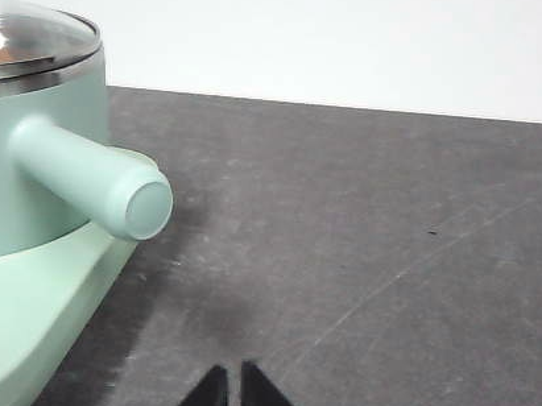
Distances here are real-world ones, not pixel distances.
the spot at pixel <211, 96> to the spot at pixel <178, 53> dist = 0.06 meters
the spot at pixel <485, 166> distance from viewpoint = 0.58 meters
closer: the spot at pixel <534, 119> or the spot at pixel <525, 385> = The spot at pixel <525, 385>
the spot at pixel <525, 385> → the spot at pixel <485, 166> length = 0.30 meters
